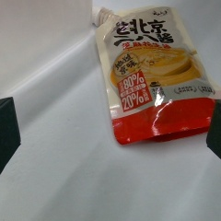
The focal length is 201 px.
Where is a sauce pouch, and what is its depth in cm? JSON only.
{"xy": [156, 73], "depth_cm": 15.7}
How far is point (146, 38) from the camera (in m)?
0.19
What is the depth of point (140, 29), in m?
0.20
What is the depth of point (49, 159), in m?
0.15
